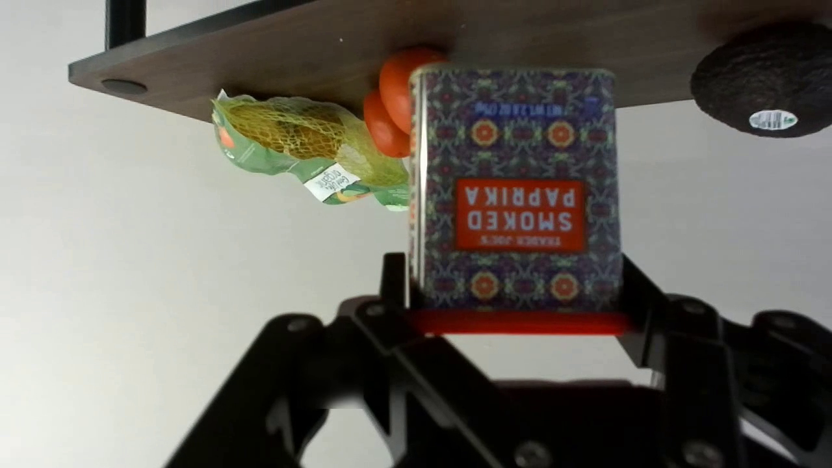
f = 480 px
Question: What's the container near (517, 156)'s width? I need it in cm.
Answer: Best guess: 6.1 cm.

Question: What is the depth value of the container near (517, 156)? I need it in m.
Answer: Estimated at 0.139 m.

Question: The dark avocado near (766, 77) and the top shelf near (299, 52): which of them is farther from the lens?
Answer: I think the top shelf.

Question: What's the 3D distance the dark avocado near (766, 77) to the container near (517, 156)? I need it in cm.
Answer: They're about 23.9 cm apart.

